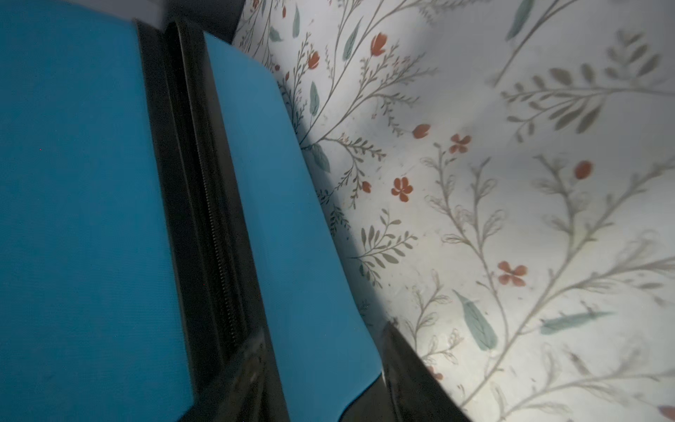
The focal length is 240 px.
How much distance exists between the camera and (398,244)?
17.9 centimetres

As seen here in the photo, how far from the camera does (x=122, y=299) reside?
0.316 ft

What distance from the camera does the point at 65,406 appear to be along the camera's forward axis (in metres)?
0.079

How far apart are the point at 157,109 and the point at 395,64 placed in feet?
0.528

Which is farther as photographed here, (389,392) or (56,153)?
(56,153)

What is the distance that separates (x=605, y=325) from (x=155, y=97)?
0.262 m

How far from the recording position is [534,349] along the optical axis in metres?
0.126

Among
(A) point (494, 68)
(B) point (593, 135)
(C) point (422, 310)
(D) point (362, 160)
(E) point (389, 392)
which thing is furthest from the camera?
(D) point (362, 160)

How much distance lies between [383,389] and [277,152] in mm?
173

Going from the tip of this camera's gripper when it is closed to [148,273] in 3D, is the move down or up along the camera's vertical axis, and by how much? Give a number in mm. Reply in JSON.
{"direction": "up", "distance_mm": 23}

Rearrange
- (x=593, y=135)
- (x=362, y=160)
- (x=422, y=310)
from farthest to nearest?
(x=362, y=160) > (x=422, y=310) > (x=593, y=135)

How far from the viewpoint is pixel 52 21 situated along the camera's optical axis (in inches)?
5.30

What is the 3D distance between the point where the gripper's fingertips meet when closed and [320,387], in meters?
0.054

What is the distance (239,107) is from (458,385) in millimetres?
239

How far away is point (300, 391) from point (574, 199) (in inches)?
6.34

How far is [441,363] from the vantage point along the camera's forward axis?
161mm

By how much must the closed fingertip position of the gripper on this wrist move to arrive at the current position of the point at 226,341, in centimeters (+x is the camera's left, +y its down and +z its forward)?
(4.4, 0.8, 1.5)

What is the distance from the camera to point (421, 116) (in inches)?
6.34

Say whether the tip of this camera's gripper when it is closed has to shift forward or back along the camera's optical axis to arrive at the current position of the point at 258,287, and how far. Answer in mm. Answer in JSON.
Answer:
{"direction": "forward", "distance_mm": 28}

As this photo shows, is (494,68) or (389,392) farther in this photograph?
(494,68)

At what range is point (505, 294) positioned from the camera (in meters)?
0.134

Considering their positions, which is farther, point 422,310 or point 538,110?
point 422,310

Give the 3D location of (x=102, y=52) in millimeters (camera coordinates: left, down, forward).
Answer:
(134, -87, 143)

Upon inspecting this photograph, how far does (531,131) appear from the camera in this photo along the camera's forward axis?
122 millimetres

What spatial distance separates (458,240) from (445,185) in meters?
0.034

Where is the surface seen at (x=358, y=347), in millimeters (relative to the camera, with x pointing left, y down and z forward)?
(-21, 86, 153)

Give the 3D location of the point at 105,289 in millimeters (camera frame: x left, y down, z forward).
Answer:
(89, 32, 95)
